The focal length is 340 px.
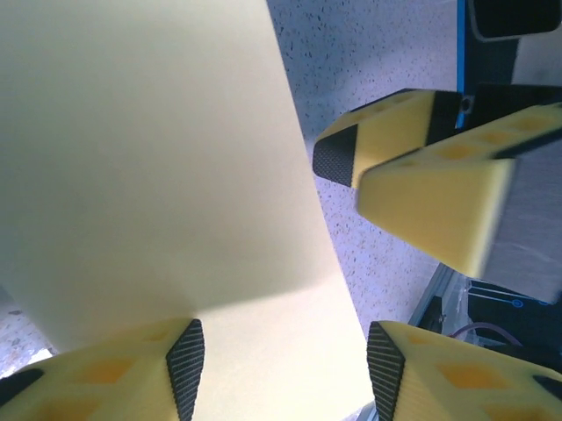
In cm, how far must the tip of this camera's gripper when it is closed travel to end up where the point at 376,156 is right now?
9.4

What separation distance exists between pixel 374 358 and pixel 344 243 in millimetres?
173

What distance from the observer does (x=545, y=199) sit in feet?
0.301

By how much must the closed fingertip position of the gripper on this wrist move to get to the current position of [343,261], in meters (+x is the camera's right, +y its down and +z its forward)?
(0.046, 0.005, 0.167)

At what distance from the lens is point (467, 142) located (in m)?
0.101

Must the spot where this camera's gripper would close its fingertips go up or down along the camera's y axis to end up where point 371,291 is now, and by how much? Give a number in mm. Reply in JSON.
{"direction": "down", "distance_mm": 40}

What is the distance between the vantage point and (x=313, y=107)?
209 mm

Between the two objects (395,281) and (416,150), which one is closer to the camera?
(416,150)

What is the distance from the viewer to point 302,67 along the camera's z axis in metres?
0.197

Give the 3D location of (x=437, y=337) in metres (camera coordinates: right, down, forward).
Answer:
(0.035, 0.029, 0.077)

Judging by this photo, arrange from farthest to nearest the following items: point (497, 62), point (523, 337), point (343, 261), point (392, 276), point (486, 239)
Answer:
point (523, 337) → point (497, 62) → point (392, 276) → point (343, 261) → point (486, 239)

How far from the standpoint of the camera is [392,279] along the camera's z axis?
1.137ft

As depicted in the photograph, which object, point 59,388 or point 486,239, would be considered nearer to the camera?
point 59,388

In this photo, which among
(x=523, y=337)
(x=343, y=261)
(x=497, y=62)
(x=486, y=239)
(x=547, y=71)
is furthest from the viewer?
(x=523, y=337)

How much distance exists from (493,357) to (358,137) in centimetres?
10.2

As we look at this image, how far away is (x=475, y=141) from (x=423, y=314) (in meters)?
0.414

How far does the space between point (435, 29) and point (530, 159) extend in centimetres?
36.5

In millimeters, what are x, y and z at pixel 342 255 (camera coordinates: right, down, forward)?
(46, 34, 258)

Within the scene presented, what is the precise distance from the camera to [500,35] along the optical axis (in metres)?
0.139

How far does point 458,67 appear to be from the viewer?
52.0 centimetres

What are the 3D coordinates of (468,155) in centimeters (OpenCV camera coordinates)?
(5.2, -1.5, 9.3)

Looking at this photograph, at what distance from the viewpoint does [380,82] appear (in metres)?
0.280

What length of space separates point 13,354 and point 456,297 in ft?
2.134

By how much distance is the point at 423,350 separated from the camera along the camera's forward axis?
0.070m

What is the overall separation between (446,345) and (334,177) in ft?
0.299

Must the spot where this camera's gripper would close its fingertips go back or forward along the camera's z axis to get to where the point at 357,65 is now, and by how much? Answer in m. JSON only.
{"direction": "forward", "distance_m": 0.155}

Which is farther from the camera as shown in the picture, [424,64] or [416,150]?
[424,64]
